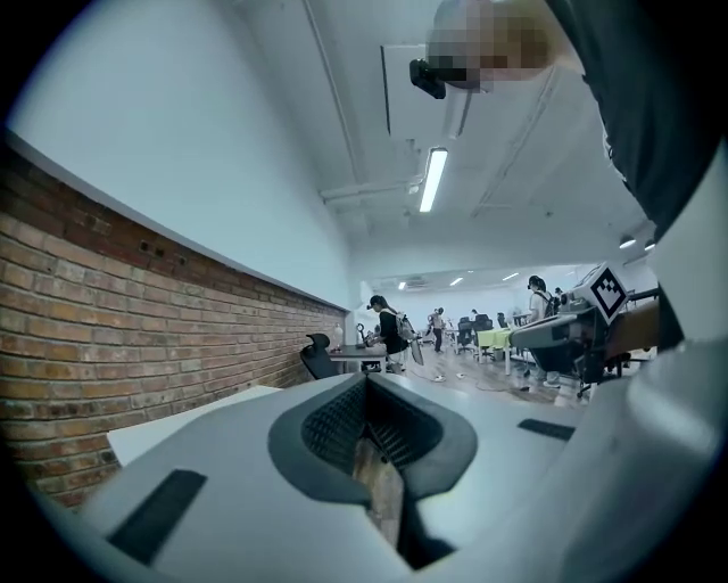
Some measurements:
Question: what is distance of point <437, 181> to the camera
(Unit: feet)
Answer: 6.3

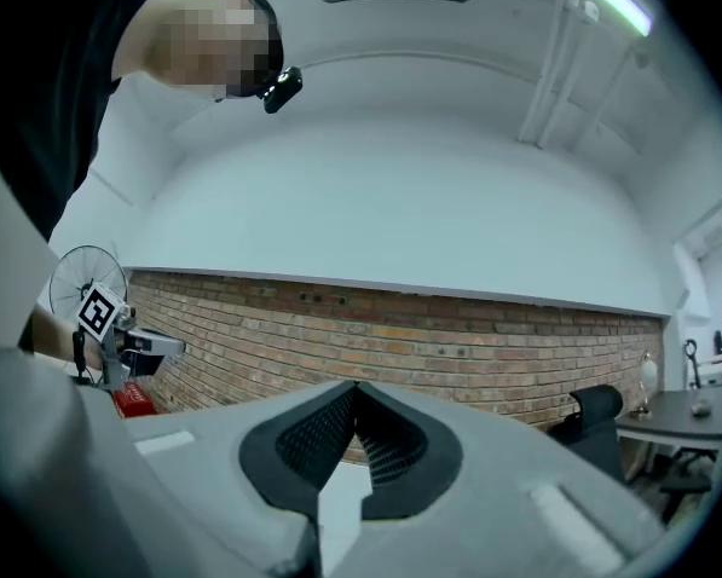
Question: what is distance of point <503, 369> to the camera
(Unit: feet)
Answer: 2.0

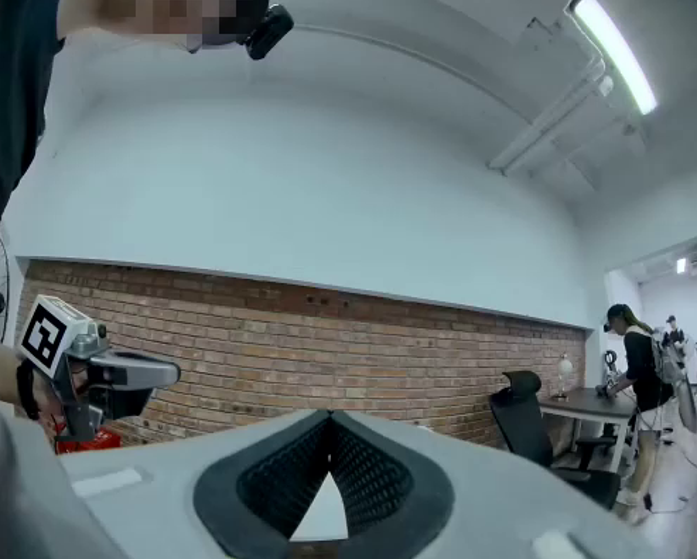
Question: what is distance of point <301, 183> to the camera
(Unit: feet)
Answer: 3.7

